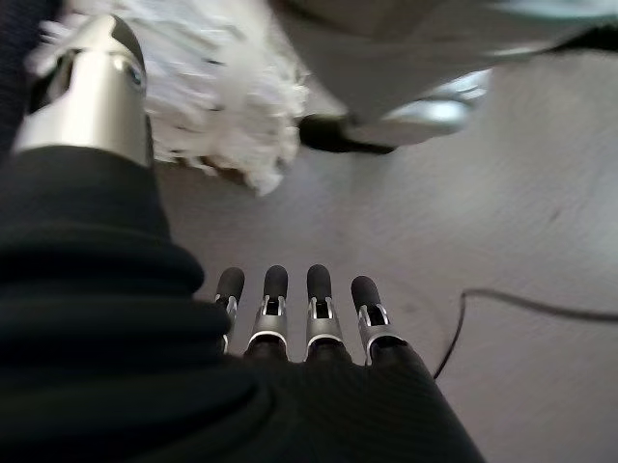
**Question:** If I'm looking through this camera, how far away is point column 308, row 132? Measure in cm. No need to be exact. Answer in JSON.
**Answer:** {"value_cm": 58}

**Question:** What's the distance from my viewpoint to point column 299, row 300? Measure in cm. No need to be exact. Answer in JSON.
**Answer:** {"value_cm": 61}

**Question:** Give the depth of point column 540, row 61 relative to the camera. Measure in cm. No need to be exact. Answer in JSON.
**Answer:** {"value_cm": 51}

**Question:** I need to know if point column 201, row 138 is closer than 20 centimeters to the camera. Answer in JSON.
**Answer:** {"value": false}

